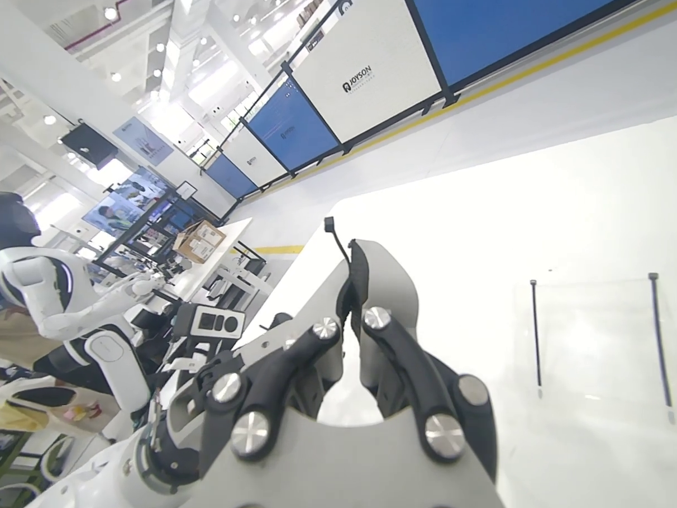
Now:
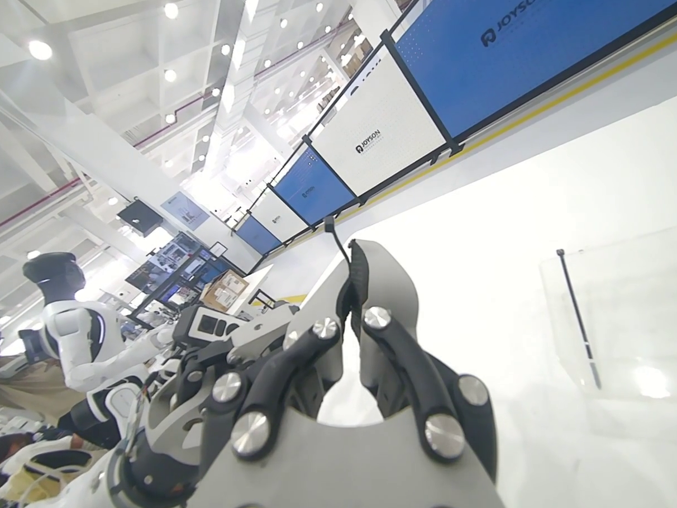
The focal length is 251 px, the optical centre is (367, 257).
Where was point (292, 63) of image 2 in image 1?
out of view
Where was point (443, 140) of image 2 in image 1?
[438, 87]
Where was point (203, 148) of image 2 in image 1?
[157, 60]
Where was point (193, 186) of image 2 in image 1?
[149, 109]
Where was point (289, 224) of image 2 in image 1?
[265, 168]
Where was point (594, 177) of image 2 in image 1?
[577, 194]
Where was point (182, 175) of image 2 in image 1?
[134, 93]
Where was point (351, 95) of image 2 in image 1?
[342, 15]
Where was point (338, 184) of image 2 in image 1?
[321, 127]
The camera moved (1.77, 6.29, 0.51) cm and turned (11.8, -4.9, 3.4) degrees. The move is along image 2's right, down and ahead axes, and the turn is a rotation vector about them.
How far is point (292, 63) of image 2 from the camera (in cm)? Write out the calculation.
In image 1: out of view, so can't triangulate
Depth ≈ 507.4 cm
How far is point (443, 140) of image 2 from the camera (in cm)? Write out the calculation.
In image 1: (438, 87)
Lens distortion: small
Without the rotation = (438, 87) rotated by (-11.8, 4.9, -3.4) degrees = (445, 147)
Shift in y = 147 - 140 = 7 px, too small to triangulate
Depth ≈ 217.6 cm
